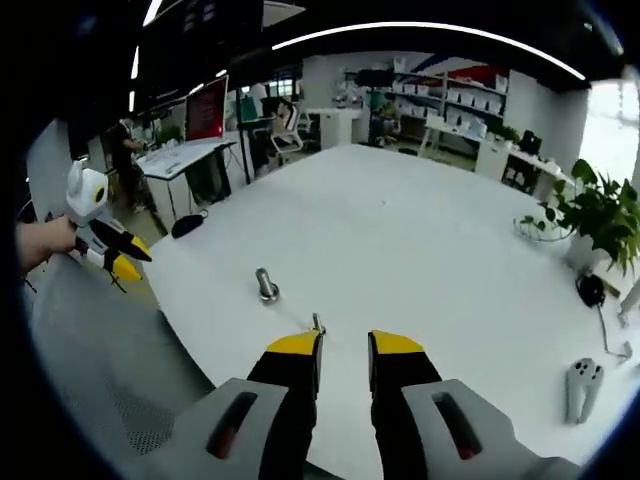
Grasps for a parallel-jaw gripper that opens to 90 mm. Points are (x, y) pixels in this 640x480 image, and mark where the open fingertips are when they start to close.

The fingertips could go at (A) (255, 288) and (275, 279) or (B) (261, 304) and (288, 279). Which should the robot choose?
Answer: A

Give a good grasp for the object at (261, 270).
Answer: [[255, 289], [277, 280]]

